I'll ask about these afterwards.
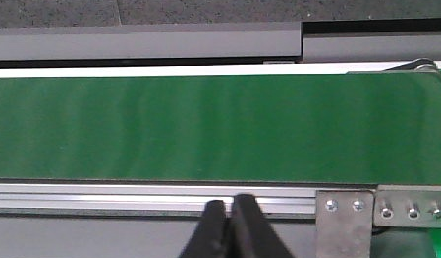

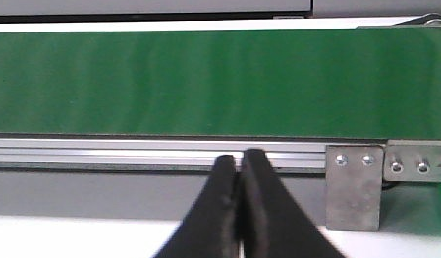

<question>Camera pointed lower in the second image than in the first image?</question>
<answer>yes</answer>
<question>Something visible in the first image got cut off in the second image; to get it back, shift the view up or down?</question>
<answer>up</answer>
